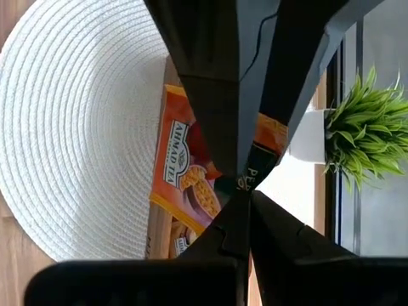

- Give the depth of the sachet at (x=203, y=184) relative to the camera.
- 12.3 centimetres
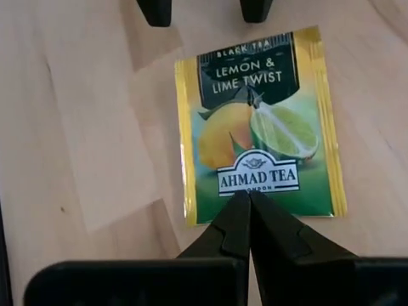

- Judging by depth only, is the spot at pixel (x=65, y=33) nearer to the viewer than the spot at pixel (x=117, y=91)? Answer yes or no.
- no
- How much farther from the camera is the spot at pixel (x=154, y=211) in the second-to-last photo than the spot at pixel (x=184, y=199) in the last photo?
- 15.7 centimetres
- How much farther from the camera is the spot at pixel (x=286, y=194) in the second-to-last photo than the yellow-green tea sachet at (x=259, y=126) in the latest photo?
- 26.5 centimetres
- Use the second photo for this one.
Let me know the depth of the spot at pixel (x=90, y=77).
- 15.9 centimetres
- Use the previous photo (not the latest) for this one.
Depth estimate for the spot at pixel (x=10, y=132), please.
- 24.3 centimetres
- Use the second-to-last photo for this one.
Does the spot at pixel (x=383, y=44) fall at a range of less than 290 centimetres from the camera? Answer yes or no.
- yes
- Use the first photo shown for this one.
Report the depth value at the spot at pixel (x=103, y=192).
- 27.5 centimetres
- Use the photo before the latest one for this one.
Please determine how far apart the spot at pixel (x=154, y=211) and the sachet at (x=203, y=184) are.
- 16.7 centimetres
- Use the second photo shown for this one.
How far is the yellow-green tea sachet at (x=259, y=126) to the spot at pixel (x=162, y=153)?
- 4.8 centimetres
